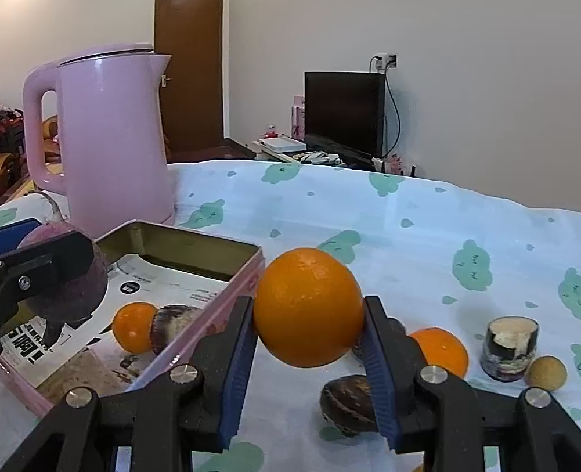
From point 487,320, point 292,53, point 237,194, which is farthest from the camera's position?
point 292,53

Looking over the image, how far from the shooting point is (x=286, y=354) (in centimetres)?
10.5

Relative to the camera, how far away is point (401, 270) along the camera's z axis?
13.15 inches

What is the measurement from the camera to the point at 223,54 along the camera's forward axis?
4.013m

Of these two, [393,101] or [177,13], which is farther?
[177,13]

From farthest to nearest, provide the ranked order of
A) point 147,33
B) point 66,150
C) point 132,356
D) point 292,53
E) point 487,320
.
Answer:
point 147,33 → point 292,53 → point 66,150 → point 487,320 → point 132,356

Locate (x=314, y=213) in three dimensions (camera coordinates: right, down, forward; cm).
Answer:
(2.8, -2.6, 41.4)

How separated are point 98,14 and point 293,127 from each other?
9.772ft

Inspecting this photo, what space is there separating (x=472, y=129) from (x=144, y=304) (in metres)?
1.490

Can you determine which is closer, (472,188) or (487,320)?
(487,320)

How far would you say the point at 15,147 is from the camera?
9.447 ft

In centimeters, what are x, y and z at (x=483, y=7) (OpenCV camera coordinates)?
(79.2, -93.1, 108.6)

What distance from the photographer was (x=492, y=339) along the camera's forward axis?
20.1 cm

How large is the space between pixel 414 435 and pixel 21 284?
0.426ft

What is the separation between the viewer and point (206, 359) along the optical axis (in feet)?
0.291

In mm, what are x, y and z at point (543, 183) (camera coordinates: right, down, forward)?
(939, -184, 1074)

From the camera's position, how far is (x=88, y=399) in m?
0.067

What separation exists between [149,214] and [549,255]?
45.0cm

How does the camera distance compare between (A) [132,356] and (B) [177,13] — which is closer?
(A) [132,356]

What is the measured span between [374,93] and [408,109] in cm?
18.9

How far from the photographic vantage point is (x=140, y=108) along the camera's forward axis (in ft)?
1.158

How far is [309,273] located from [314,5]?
2.657 meters

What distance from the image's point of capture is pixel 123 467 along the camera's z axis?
12.7 cm
